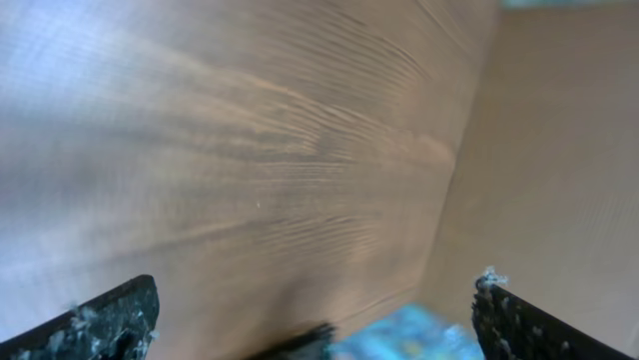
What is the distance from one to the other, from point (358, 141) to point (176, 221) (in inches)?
11.47

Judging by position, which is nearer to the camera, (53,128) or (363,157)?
(53,128)

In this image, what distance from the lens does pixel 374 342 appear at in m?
0.995

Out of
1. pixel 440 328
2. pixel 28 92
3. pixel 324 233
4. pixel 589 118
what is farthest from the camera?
pixel 440 328

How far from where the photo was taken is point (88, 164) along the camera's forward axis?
0.254m

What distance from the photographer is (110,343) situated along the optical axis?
0.077m

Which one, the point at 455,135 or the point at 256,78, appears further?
the point at 455,135

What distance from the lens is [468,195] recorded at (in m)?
0.809

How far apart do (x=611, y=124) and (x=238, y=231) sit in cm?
74.5

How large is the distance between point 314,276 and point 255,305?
0.366ft

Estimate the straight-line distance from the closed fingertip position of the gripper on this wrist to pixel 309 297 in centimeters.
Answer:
44.9

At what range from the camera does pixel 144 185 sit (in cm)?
29.0

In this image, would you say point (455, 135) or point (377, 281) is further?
point (455, 135)

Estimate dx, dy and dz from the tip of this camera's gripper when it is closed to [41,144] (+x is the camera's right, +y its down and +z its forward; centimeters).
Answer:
(-19.9, -5.9, 13.5)

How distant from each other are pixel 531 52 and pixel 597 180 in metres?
0.316

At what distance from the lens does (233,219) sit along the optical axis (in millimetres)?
370

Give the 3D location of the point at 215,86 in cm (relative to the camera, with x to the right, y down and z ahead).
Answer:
(-10.2, -9.1, 31.3)

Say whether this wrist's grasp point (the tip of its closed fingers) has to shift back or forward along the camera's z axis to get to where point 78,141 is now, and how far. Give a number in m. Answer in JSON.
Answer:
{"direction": "forward", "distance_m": 0.150}

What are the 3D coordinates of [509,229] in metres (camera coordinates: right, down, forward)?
(0.437, 0.113, 0.746)

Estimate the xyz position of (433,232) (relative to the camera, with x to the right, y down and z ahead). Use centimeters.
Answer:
(29.5, 13.6, 84.5)

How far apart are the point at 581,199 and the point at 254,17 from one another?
2.376ft

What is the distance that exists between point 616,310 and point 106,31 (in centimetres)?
90.3

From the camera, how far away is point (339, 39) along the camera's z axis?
41.7 cm

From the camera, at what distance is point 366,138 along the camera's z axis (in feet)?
1.699

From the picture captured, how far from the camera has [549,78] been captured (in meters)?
0.713

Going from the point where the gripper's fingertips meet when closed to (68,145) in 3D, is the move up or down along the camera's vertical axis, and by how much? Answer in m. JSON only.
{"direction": "up", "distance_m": 0.060}

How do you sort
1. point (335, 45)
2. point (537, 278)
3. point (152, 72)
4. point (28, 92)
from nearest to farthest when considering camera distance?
point (28, 92), point (152, 72), point (335, 45), point (537, 278)
